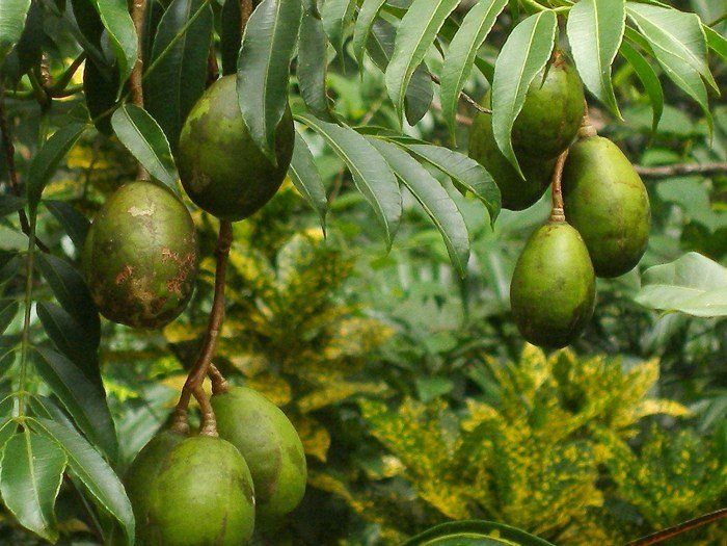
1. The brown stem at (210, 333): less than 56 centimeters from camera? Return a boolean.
false
